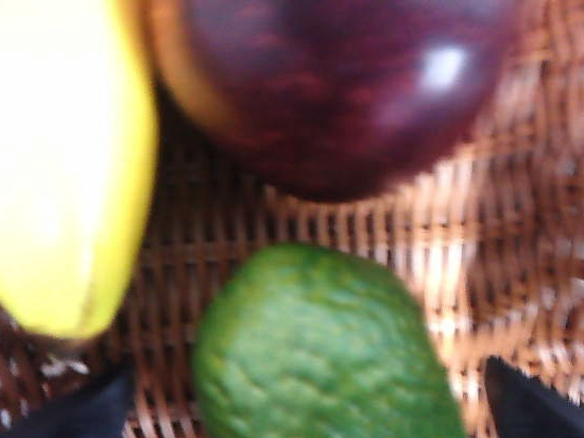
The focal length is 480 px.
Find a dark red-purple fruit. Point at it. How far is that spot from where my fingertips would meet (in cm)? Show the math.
Where the fingertips would meet: at (314, 371), depth ≈ 12.3 cm
Dark red-purple fruit: at (336, 91), depth ≈ 7.2 cm
Forward = object depth - fingertip depth = 7.2 - 12.3 = -5.1 cm
Right of the fingertips ≈ 0.3 cm
Down from the fingertips ≈ -5.4 cm
Straight-line distance = √(forward² + right² + down²) = √((-5.1)² + 0.3² + (-5.4)²) = 7.4 cm
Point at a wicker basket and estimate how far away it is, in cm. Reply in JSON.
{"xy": [515, 213], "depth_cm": 13.8}
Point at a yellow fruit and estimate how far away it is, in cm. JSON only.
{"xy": [52, 161], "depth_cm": 8.7}
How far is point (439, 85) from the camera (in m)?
0.072
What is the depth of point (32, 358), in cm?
12.3
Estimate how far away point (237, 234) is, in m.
0.131
